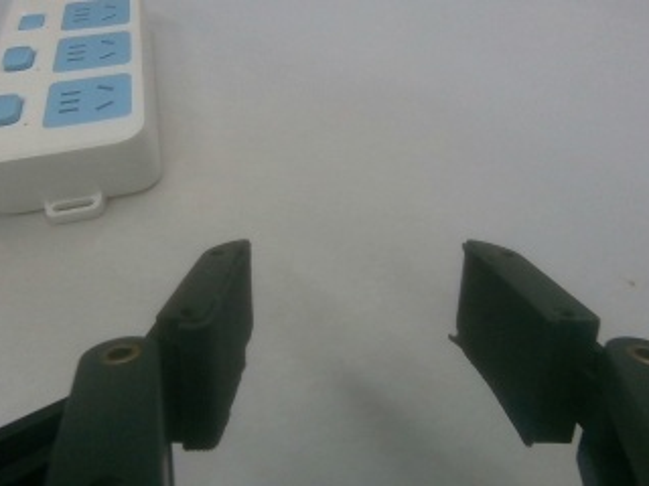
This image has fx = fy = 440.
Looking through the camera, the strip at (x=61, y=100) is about 18.2cm away.
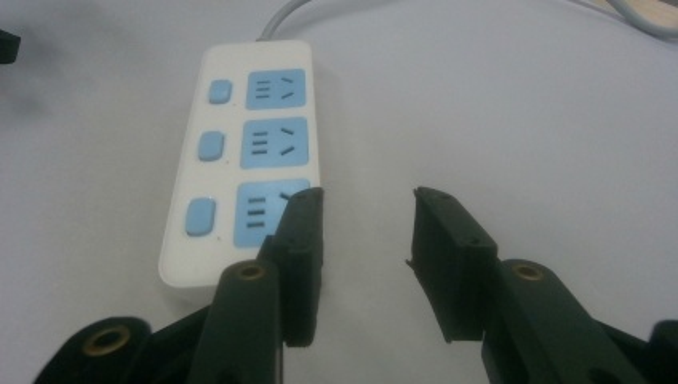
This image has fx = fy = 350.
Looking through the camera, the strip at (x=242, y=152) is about 17.7cm away.
